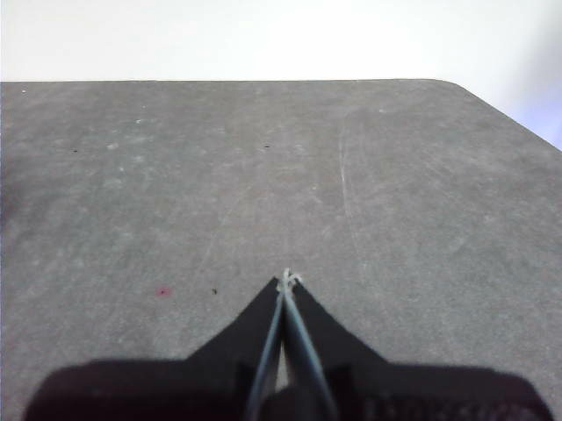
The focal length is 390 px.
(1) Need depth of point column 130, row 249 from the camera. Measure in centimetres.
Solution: around 32.7 cm
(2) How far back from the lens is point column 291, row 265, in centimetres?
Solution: around 31.8 cm
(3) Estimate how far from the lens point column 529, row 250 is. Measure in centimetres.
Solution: around 34.5 cm
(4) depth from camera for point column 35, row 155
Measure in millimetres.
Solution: around 459 mm
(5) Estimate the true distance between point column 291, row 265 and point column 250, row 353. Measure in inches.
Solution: around 9.3 in
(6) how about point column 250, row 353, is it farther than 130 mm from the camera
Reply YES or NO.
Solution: NO
